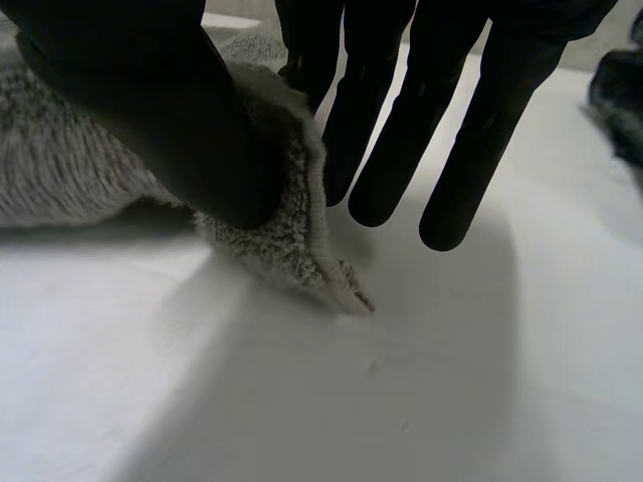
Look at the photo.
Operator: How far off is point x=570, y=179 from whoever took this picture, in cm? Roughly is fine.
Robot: 20 cm.
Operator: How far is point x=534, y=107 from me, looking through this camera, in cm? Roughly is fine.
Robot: 31 cm.
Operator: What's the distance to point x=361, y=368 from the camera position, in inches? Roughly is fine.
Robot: 4 in.
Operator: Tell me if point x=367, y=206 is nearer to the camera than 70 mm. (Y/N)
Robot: N.
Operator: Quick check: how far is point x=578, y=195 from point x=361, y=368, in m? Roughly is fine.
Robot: 0.15 m.
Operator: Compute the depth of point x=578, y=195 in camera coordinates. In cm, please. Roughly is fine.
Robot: 19 cm.
